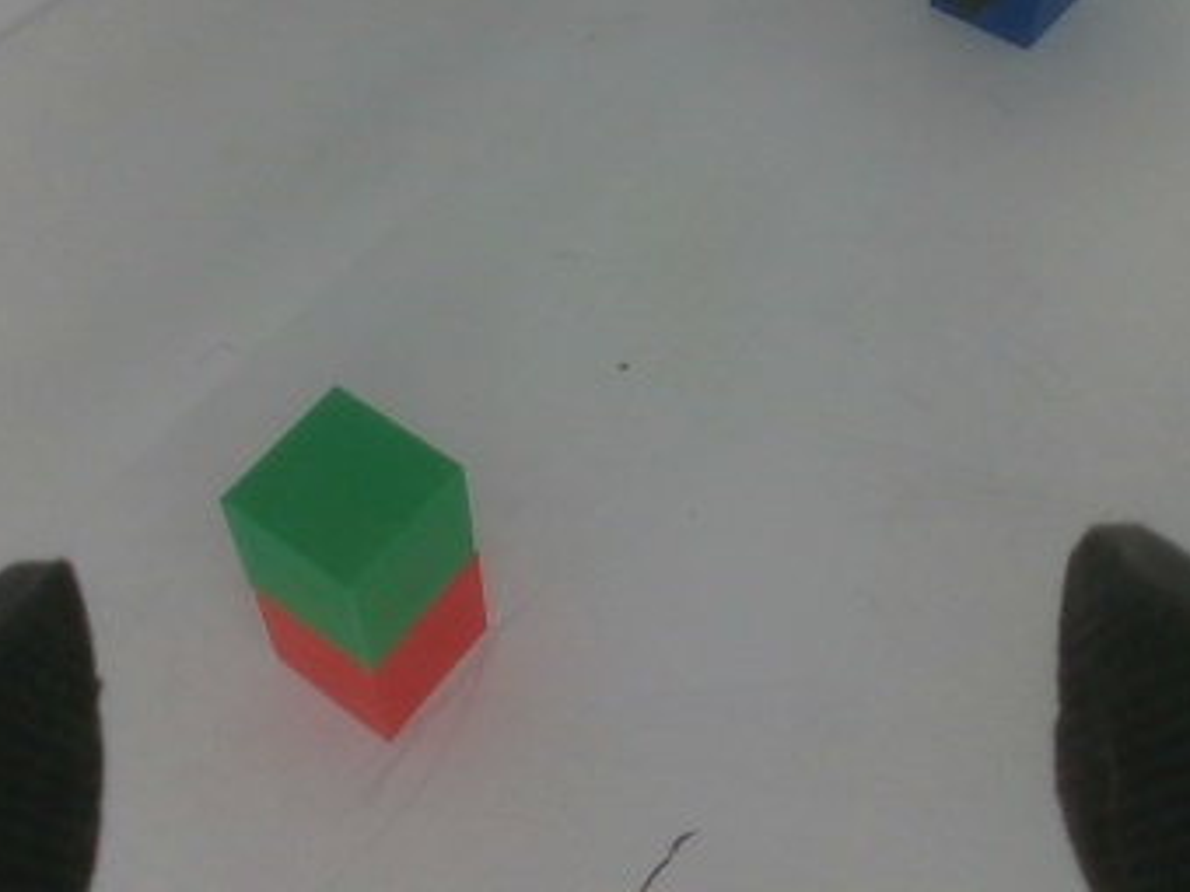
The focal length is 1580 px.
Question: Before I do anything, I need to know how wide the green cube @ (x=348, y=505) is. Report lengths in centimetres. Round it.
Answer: ~6 centimetres

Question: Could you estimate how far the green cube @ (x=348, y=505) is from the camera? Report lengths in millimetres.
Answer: ~436 millimetres

